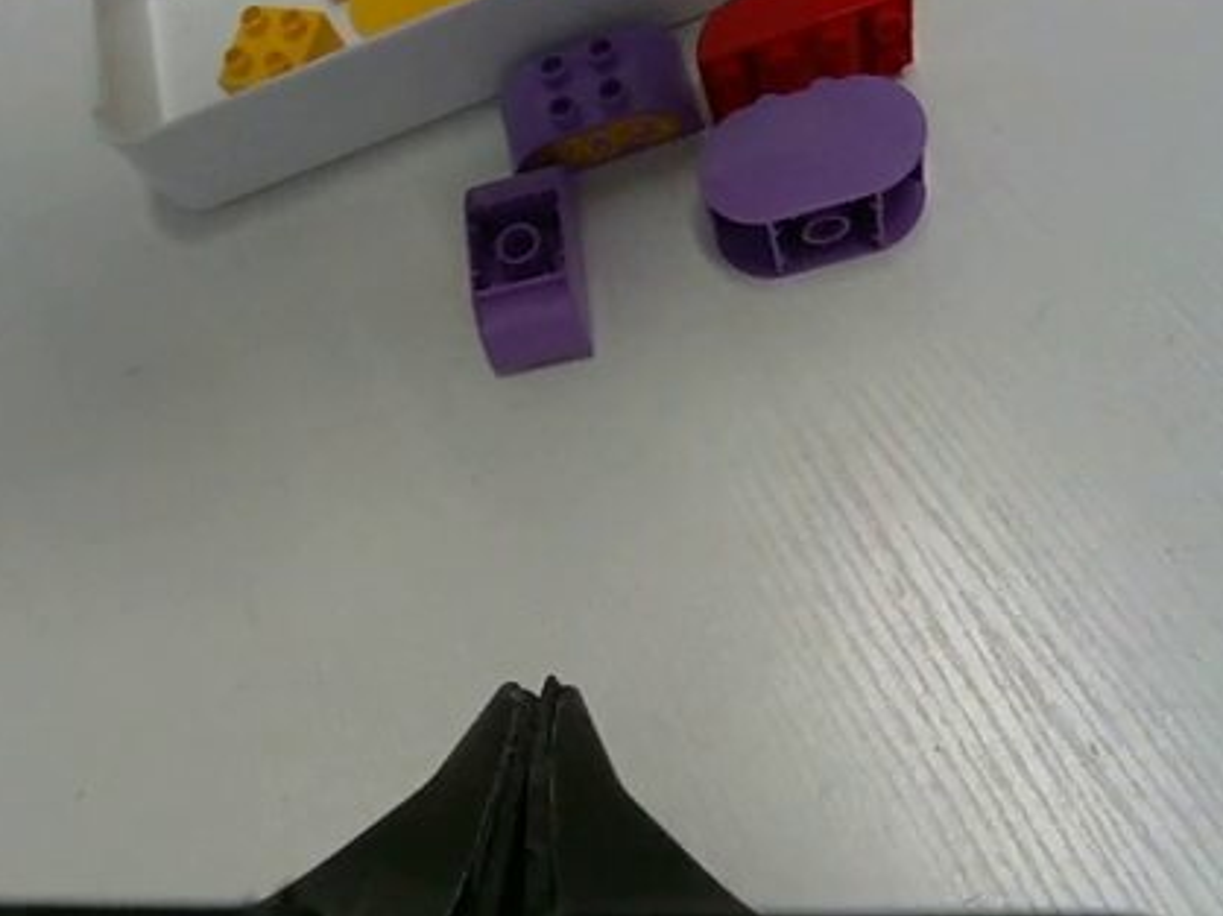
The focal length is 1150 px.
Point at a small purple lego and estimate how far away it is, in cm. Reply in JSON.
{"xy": [592, 100], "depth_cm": 35.3}
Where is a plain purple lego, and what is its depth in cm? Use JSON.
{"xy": [811, 174], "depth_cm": 31.2}
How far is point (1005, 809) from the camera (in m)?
0.288
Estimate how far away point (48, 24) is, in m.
0.454
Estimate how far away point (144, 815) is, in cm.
35.1
